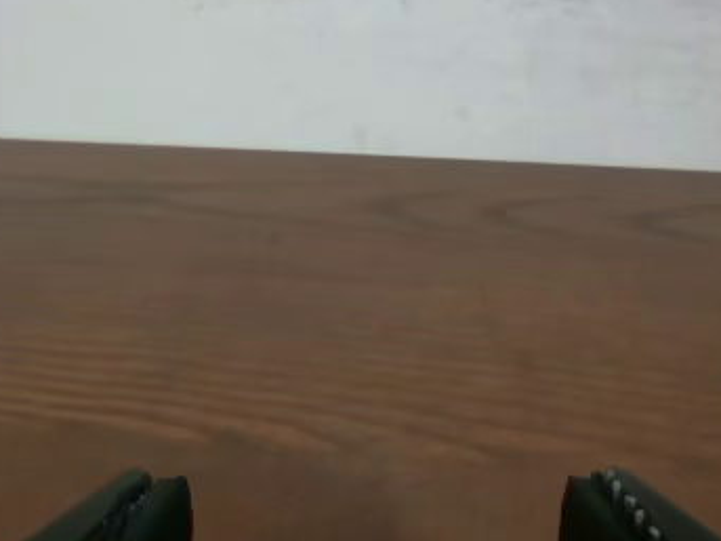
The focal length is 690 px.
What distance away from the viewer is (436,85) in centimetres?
56.8

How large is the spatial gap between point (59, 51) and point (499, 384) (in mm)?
475

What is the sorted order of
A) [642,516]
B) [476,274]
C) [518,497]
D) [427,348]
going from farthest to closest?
[476,274], [427,348], [518,497], [642,516]

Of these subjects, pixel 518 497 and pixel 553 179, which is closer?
pixel 518 497

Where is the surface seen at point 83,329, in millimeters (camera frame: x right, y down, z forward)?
(-161, 34, 401)

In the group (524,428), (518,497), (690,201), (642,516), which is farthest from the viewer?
(690,201)

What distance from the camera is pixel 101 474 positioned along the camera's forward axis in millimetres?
310

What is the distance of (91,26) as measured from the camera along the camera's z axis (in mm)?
577

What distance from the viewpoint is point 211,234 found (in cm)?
49.2

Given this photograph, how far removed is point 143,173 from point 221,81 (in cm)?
10.3

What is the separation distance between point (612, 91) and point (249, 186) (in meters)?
0.309

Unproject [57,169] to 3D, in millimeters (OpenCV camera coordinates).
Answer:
(-257, -86, 585)

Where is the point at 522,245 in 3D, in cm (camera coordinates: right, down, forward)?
(11.5, -1.8, 48.1)

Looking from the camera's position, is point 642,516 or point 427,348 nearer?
point 642,516

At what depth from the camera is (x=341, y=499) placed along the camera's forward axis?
298mm

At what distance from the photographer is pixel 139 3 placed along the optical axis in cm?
56.1

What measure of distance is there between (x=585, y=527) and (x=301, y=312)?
12.85 inches

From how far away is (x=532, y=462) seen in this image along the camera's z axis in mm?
315

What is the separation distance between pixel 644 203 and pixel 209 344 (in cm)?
35.6

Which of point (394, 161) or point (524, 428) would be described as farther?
point (394, 161)

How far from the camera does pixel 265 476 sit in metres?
0.309

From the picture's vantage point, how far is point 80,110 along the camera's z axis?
61.7cm

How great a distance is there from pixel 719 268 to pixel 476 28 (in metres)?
0.259
